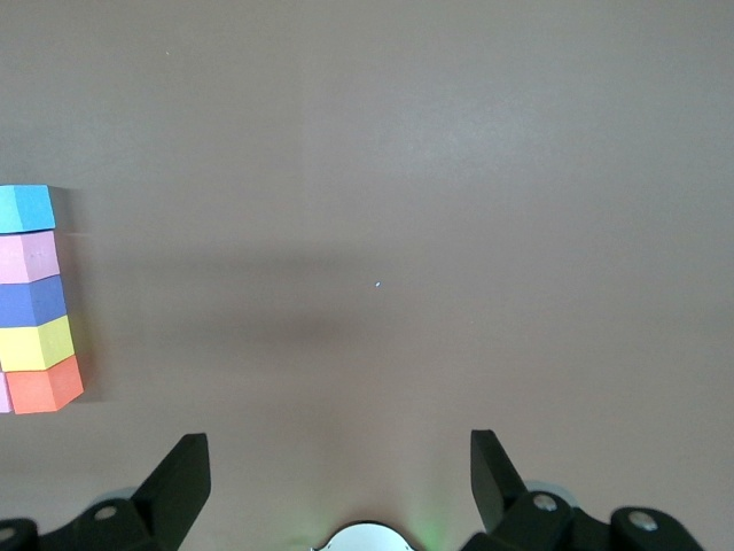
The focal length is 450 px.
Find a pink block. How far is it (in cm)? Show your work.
Location: (29, 261)
Edge pixels: (25, 233), (30, 282)
Size in the image = √((30 - 25)² + (282 - 233)²) = 49 px
Actual size ≈ 6.5 cm
Distance = focal length · actual size / size in the image = 450 · 6.5 / 49 = 59.7 cm
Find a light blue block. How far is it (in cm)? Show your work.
Location: (26, 211)
Edge pixels: (28, 185), (28, 231)
Size in the image = 231 - 185 = 46 px
Actual size ≈ 6.1 cm
Distance = focal length · actual size / size in the image = 450 · 6.1 / 46 = 59.7 cm
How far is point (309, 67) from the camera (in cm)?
57.2
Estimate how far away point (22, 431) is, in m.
0.699
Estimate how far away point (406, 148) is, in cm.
59.0
